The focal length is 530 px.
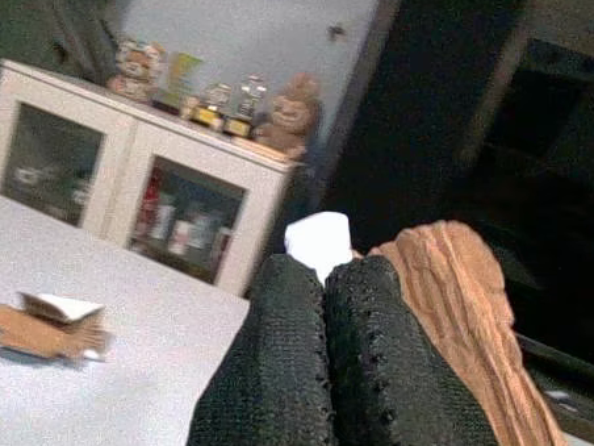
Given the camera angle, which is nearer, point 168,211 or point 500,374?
point 500,374

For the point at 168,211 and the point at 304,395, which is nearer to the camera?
the point at 304,395

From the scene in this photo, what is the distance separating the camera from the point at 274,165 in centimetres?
110.9

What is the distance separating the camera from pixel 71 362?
0.461 metres

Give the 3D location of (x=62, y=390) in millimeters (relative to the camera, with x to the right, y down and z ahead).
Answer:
(-190, 135, 420)

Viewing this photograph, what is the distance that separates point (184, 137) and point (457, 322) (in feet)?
3.485

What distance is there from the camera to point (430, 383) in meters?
0.063

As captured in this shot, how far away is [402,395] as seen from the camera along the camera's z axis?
0.198 ft

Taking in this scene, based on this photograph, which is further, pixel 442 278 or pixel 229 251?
pixel 229 251

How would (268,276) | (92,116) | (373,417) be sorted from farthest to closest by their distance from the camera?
(92,116), (268,276), (373,417)

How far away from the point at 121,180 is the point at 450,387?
1.188 m

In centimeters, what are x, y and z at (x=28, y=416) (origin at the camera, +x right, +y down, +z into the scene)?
(-19.6, 14.1, 37.7)

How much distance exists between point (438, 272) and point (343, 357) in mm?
72

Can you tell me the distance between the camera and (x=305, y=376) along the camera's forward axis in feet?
0.207

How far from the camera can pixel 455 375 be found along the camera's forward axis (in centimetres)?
6.7

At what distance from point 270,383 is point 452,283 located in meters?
0.084

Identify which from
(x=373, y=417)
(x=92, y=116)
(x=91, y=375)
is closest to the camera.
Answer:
(x=373, y=417)

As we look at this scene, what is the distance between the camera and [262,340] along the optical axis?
0.068 meters

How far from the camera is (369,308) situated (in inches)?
2.95

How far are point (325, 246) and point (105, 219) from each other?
1.161 meters

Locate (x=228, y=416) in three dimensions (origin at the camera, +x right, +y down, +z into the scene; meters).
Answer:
(-0.008, 0.022, 0.060)

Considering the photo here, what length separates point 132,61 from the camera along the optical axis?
1.356 m
